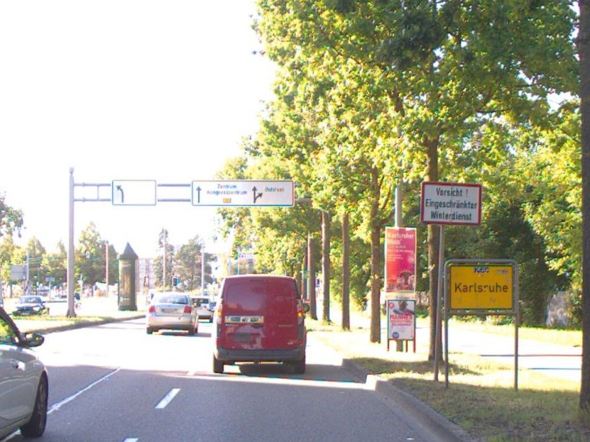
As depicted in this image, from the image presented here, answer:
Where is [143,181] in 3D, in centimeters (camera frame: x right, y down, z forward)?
(-734, -183, 5575)

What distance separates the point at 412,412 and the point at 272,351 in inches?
259

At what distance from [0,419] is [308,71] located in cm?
1349

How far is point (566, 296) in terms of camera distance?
49.6 m

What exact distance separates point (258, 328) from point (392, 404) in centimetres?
574

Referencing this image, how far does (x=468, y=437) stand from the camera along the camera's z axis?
10.7 metres

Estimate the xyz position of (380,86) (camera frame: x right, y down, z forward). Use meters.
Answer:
(1.44, -2.15, 19.50)

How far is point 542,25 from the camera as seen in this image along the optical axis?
1988 cm

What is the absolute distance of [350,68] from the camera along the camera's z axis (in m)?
20.1

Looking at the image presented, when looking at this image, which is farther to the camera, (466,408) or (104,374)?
(104,374)

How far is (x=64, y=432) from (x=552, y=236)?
34164 millimetres

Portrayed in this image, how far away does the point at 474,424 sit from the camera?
1131cm

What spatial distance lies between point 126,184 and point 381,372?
3830 centimetres

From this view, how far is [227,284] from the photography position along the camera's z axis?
20538 mm

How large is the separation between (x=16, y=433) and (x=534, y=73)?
11799 millimetres

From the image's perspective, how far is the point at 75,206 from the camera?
55.7m

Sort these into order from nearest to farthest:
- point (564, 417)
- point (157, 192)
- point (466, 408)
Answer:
point (564, 417) → point (466, 408) → point (157, 192)

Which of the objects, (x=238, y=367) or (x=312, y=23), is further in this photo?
(x=238, y=367)

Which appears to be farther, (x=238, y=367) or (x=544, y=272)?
(x=544, y=272)

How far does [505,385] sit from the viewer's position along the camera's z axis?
53.5 feet

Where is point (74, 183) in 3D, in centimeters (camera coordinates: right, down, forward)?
(-1067, -173, 5581)

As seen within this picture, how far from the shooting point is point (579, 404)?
547 inches

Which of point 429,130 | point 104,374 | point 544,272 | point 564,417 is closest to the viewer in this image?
point 564,417
